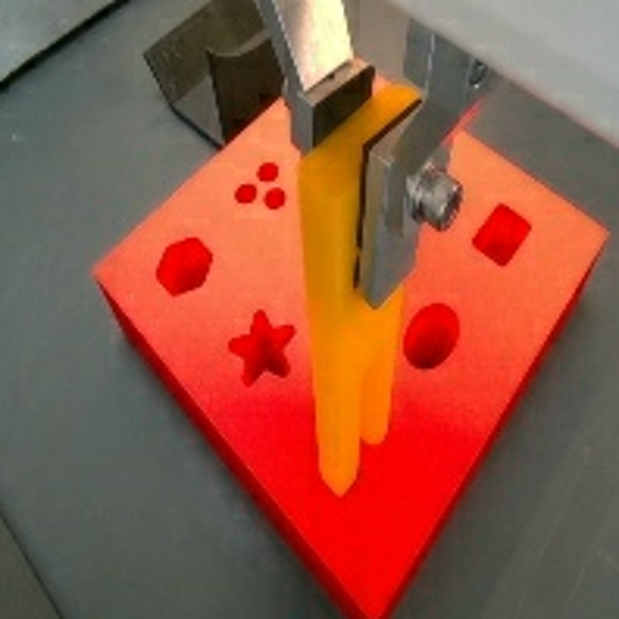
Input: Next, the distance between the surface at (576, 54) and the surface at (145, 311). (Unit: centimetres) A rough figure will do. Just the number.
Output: 27
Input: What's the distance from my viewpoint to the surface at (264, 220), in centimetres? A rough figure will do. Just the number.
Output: 32
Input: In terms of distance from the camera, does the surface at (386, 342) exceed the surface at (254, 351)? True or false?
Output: false
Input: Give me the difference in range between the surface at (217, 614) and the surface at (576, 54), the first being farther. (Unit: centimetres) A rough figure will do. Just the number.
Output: 20
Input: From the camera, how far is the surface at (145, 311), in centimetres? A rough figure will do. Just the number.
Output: 29
